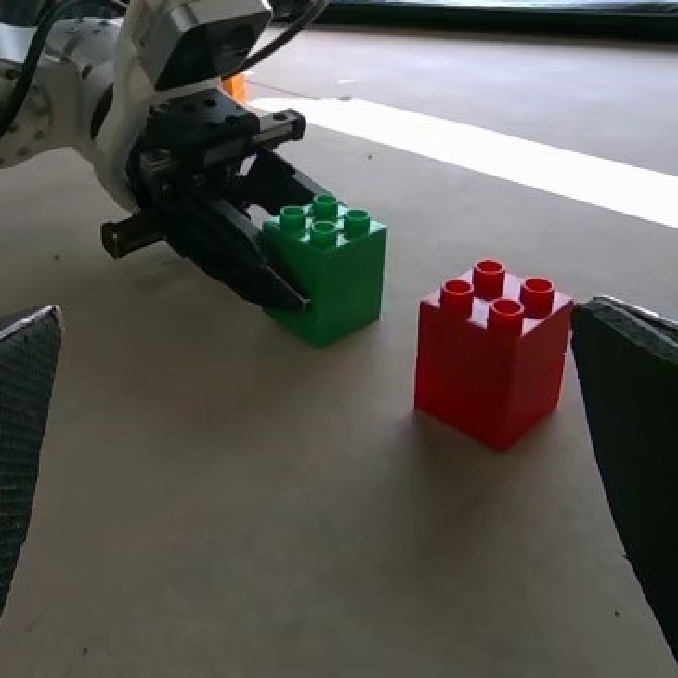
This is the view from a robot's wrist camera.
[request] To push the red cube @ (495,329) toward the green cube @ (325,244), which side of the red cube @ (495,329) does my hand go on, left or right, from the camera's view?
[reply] right
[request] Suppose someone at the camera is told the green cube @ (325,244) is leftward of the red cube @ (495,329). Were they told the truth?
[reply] yes
